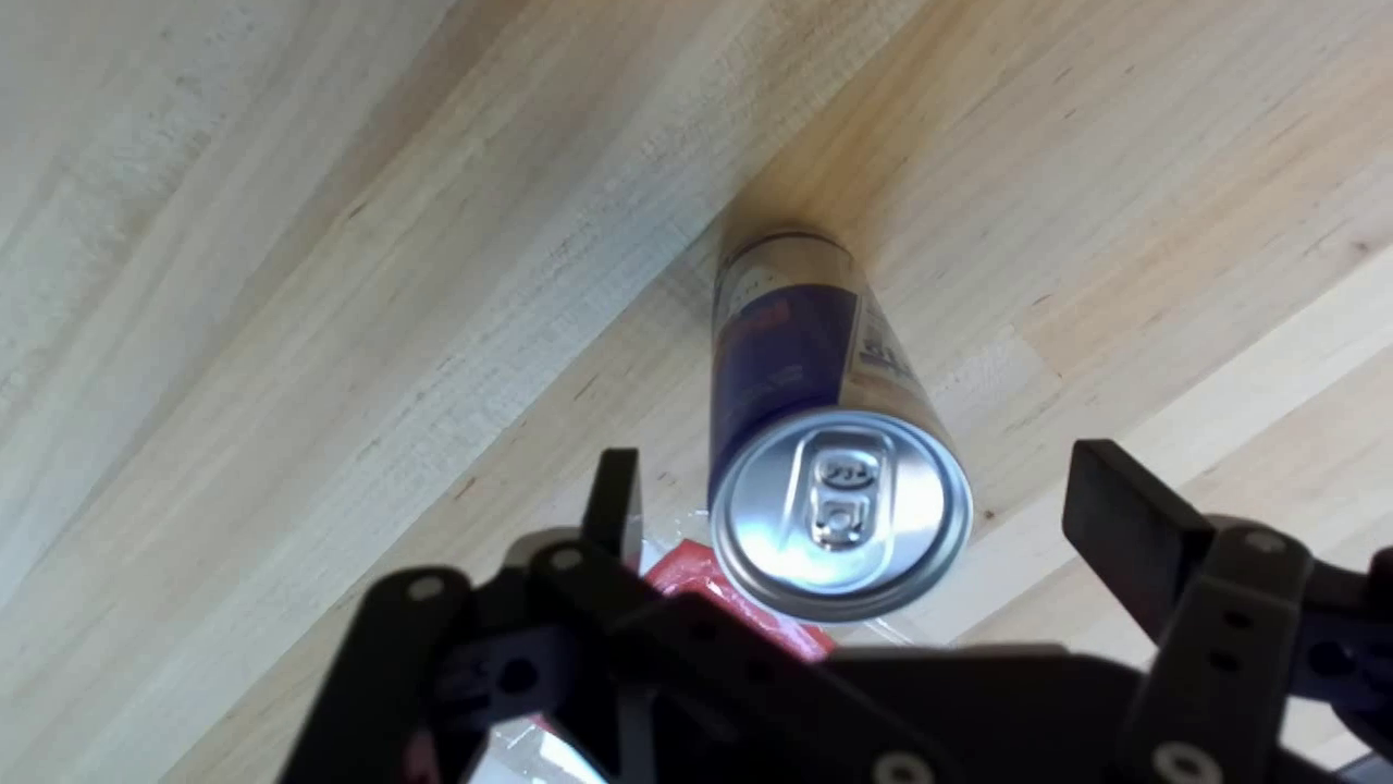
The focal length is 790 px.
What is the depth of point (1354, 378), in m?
0.286
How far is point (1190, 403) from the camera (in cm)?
29.2
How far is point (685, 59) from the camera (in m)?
0.245
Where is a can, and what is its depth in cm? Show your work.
Pixel: (839, 497)
Opposite edges: (708, 483), (916, 379)
Apparent span = √((916 − 708)² + (483 − 379)²) = 233 px
Real span ≈ 4.9 cm
Depth = focal length × real span / apparent span = 790 × 4.9 / 233 = 16.6 cm
